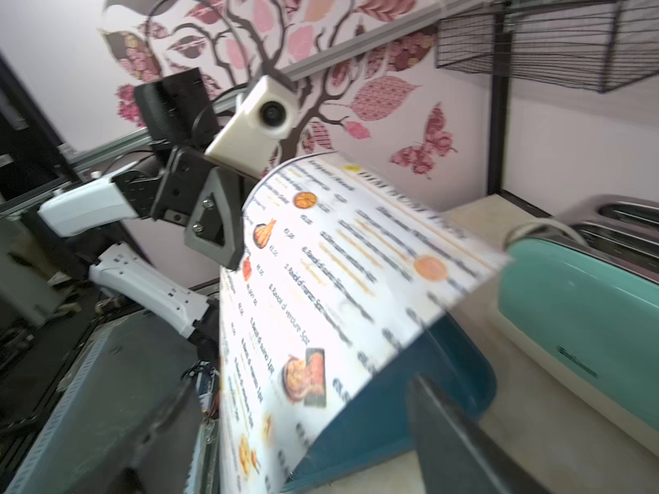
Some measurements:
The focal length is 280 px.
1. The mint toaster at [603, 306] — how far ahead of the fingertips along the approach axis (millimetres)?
182 mm
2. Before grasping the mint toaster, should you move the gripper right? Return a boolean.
true
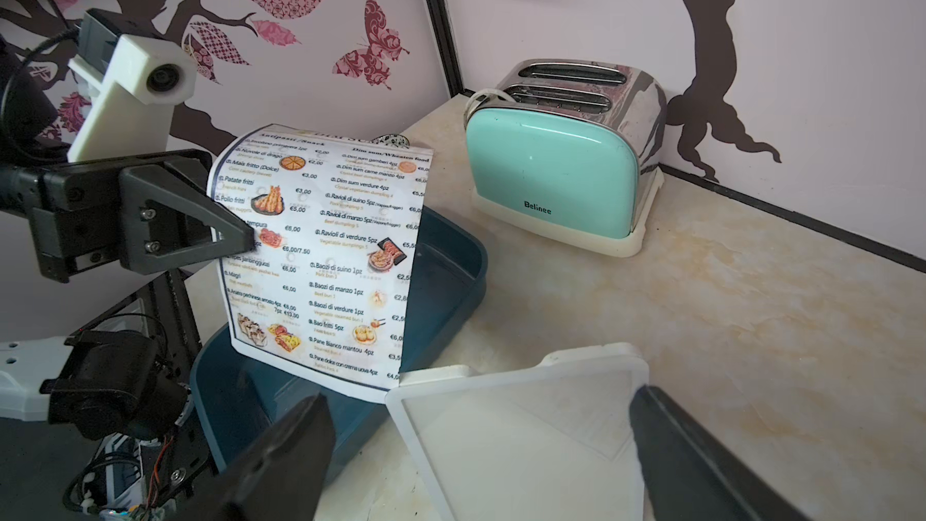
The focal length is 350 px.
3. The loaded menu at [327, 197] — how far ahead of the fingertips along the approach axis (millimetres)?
146 mm
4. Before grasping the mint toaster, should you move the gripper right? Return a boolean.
true
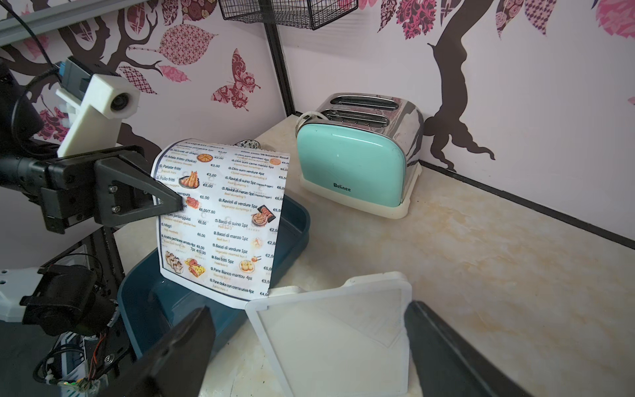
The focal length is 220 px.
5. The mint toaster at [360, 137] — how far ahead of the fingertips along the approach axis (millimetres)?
353 mm
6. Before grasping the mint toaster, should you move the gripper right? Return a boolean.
true
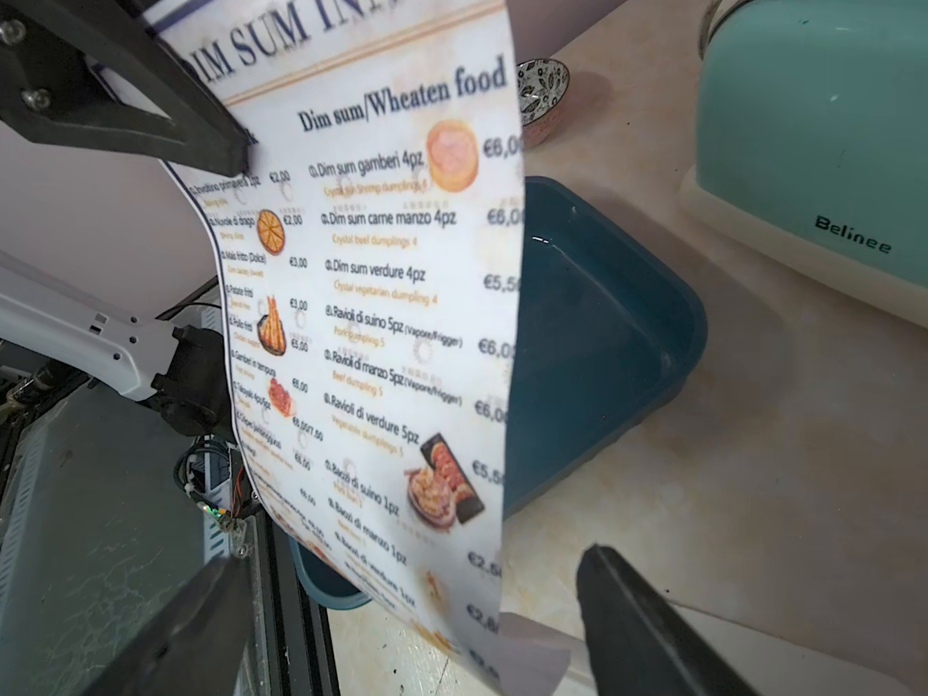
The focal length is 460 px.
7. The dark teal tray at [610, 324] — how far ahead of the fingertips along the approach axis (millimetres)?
304 mm
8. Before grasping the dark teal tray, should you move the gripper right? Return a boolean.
true
